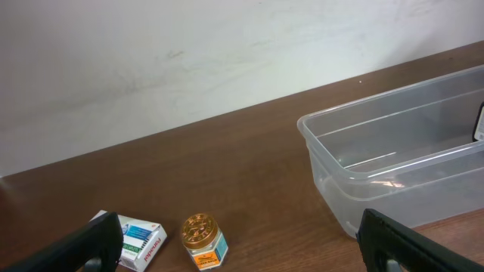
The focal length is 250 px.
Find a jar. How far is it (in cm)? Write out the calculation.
Location: (202, 235)
Opposite edges: (187, 251), (221, 232)
Size in the image = √((221 − 187)² + (251 − 232)²) = 39 px
Real size ≈ 3.9 cm
Depth = focal length × real size ÷ size in the image = 250 × 3.9 ÷ 39 = 25.0 cm
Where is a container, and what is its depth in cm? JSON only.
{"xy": [397, 157], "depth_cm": 35.0}
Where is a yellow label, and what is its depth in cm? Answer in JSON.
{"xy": [206, 260], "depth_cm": 26.2}
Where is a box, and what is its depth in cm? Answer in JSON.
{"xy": [144, 233], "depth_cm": 30.1}
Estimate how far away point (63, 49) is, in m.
0.508
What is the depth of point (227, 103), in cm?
62.1
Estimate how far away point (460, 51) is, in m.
0.638
